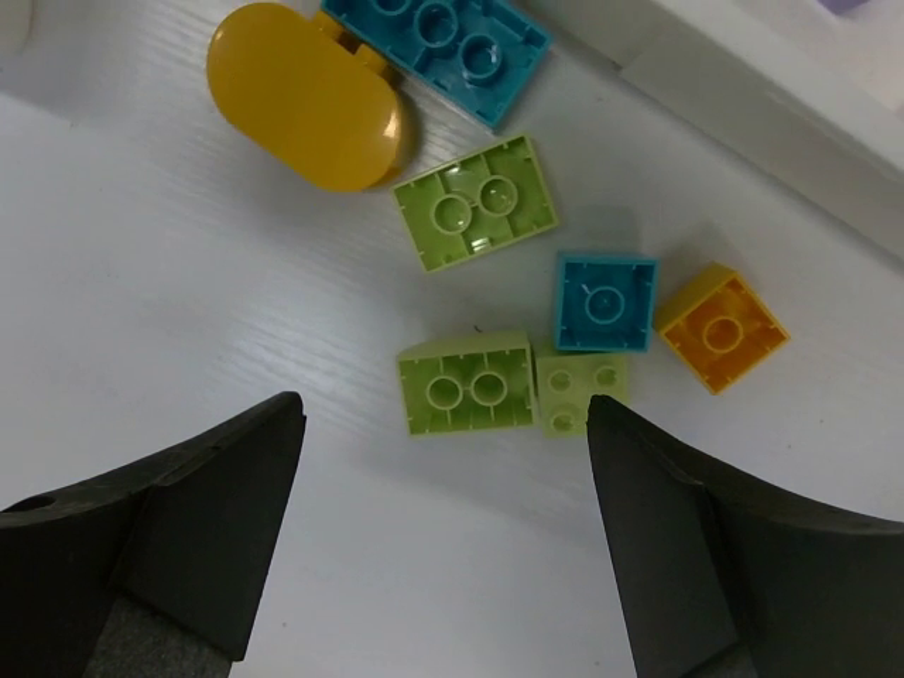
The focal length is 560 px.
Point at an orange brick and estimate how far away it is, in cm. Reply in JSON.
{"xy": [722, 329], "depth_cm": 18.9}
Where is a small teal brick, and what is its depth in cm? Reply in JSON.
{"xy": [603, 301], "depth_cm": 18.8}
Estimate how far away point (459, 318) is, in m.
0.21
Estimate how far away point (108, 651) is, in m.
0.07
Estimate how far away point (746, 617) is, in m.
0.07
